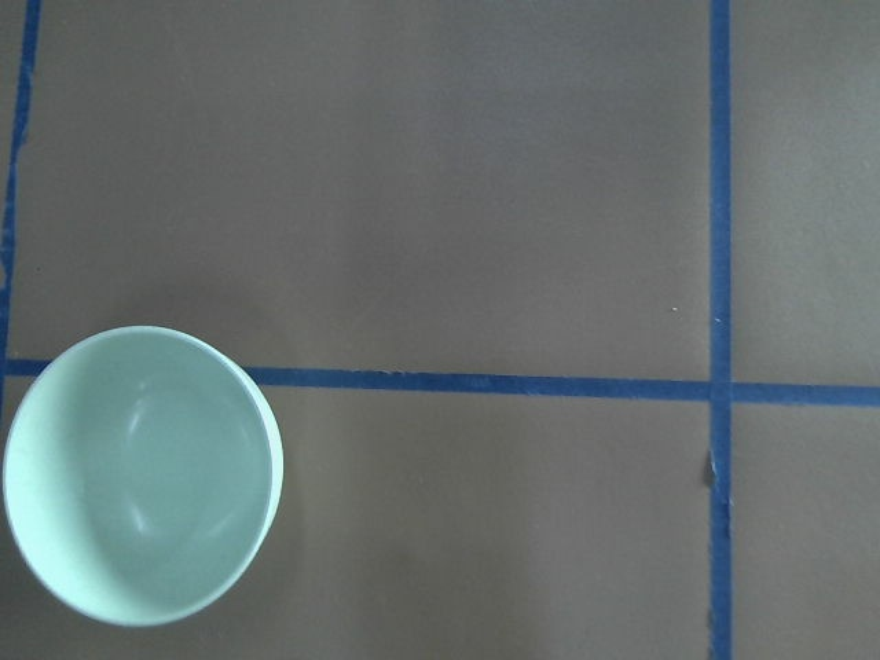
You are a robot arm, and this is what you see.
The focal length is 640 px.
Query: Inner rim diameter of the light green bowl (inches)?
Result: 5
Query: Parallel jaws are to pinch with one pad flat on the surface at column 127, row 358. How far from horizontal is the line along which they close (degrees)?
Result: 27
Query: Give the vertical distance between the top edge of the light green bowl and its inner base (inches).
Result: 2
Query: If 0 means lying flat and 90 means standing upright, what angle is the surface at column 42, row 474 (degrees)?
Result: 67
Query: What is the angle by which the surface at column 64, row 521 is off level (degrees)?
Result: 71
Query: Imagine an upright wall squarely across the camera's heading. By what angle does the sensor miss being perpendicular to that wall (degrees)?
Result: 8
